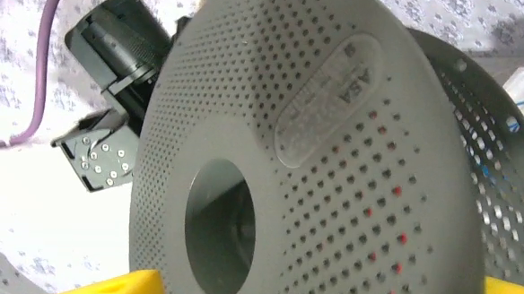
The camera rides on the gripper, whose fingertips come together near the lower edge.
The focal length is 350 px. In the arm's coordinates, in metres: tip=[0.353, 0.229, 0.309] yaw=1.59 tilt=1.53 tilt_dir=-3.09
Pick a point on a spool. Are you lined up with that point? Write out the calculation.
Spool: pixel (296, 169)
Going straight down, the gripper lands at: (292, 284)
Gap right in the image ~ 0.016 m
Gap up in the image ~ 0.019 m
Image right, in the arm's axes = (cos(yaw), sin(yaw)) = (cos(1.59), sin(1.59)) = (-0.019, 1.000)
Image up, in the arm's axes = (-sin(yaw), cos(yaw)) = (-1.000, -0.019)
Move = gap right * image right + gap up * image up = 0.016 * (-0.019, 1.000) + 0.019 * (-1.000, -0.019) = (-0.019, 0.016) m
Target = tip + move = (0.353, 0.229) + (-0.019, 0.016) = (0.334, 0.245) m
Length of the move = sqrt((-0.019)**2 + 0.016**2) = 0.025 m
Lined up (within 0.02 m)? 0.025 >= 0.02, so no
